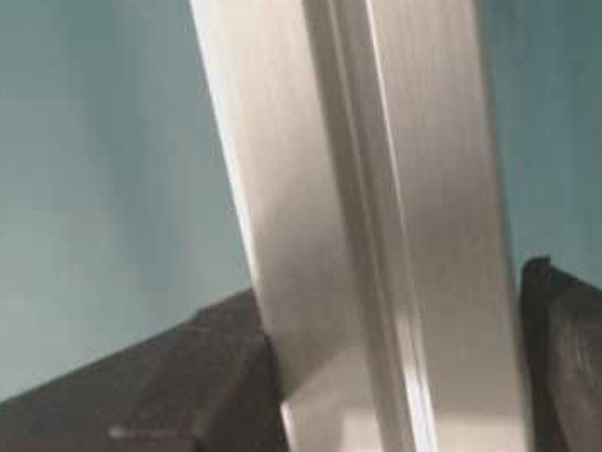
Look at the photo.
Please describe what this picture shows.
The picture shows a close, somewhat blurred view of a long, silvery metal piece with a groove along its length, with dark gripper-like parts on either side and a blue-green background.
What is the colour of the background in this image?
The background is a muted blue-green.
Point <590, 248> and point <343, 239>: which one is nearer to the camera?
Point <343, 239>.
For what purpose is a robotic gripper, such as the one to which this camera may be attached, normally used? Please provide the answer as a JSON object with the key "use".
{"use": "grasping and holding objects"}
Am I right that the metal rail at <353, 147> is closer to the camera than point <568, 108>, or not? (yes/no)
Yes.
